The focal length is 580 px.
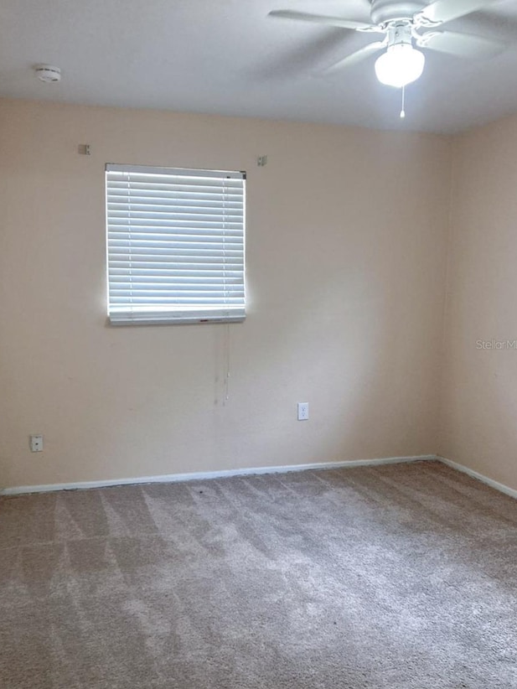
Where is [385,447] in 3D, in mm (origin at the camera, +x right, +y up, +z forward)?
(946, -763, 4290)

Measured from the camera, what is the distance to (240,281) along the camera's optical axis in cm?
383

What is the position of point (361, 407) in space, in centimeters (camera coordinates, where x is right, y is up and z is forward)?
(75, -46, 419)

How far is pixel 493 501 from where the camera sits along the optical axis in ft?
11.7

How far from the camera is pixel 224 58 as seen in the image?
2654 mm

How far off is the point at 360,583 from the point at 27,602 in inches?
55.5

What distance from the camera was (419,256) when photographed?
13.8 ft

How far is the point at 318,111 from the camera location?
3.55 m

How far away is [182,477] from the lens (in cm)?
384

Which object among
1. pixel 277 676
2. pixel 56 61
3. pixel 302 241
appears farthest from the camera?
pixel 302 241

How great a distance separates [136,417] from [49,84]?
1.98 metres

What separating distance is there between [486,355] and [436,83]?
5.95 ft

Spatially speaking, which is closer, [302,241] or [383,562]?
[383,562]

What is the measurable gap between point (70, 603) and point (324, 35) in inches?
100

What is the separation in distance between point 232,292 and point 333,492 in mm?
1444

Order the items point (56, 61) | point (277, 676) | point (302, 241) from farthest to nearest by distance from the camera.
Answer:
point (302, 241) → point (56, 61) → point (277, 676)

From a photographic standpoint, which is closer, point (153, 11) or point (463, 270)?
point (153, 11)

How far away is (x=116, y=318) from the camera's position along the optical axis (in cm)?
361

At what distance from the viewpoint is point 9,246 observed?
340cm

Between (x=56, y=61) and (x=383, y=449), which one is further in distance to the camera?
(x=383, y=449)

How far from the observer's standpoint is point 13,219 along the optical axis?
11.2 ft

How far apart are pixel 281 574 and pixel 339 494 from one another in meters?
1.09

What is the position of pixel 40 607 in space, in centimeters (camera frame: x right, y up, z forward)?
(-88, -106, 233)
